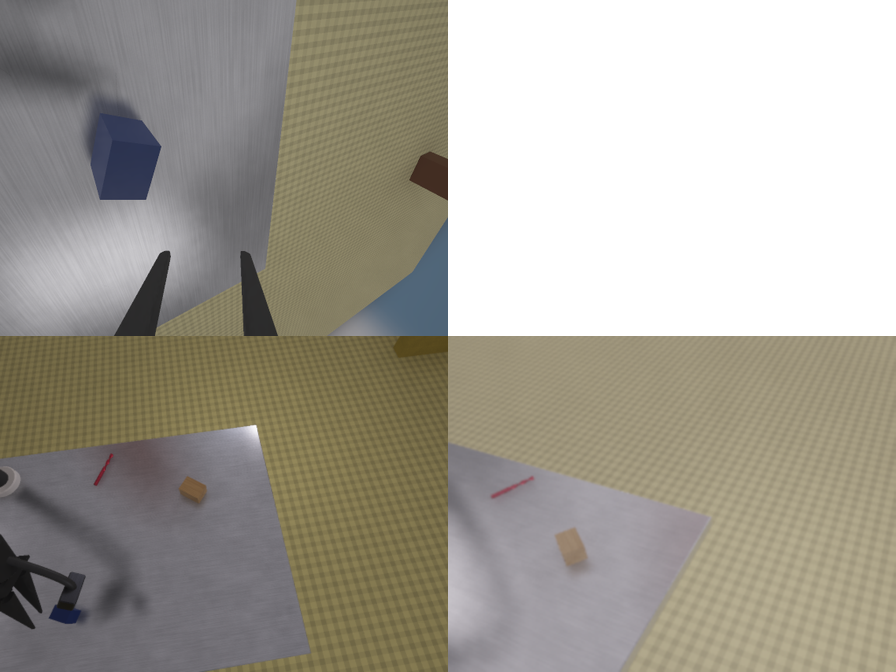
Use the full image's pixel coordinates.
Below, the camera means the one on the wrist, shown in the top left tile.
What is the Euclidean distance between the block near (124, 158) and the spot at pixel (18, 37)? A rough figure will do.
9 cm
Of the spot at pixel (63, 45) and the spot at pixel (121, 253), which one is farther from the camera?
the spot at pixel (121, 253)
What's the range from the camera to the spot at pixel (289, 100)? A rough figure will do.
121 cm
